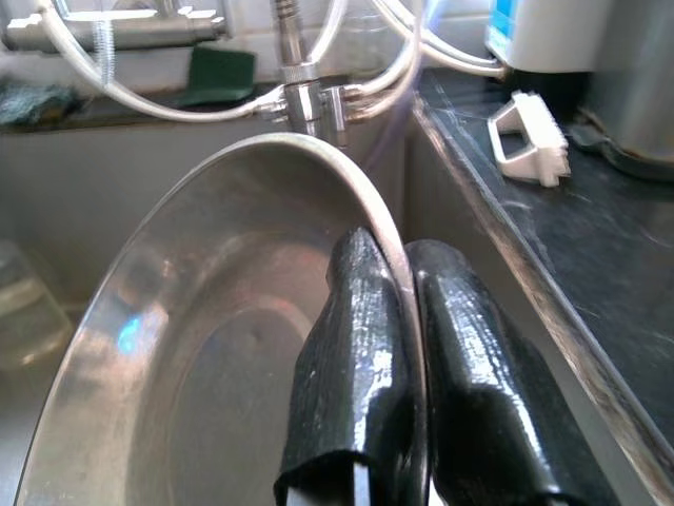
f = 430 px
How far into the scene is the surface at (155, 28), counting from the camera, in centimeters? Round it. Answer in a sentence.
Along the camera's viewing axis, the surface at (155, 28) is 35 cm out.
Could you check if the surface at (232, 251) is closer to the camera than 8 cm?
no
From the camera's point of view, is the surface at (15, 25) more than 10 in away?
yes
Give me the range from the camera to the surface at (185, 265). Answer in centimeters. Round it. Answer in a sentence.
In this image, the depth of the surface at (185, 265) is roughly 19 cm.
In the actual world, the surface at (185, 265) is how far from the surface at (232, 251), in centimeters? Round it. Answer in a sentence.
The Euclidean distance from the surface at (185, 265) to the surface at (232, 251) measures 3 cm.
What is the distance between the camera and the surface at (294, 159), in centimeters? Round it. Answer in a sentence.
The depth of the surface at (294, 159) is 13 cm.
